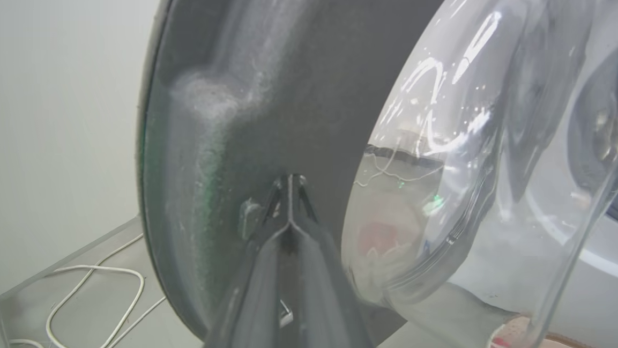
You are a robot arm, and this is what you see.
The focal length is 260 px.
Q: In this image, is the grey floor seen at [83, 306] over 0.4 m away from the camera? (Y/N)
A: Y
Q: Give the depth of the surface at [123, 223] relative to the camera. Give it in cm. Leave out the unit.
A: 89.1
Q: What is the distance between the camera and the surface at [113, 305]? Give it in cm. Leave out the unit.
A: 66.0
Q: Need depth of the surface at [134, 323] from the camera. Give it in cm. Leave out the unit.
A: 60.8
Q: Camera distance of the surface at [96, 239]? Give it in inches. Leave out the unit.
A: 33.0
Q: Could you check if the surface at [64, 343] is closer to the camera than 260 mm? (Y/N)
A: N
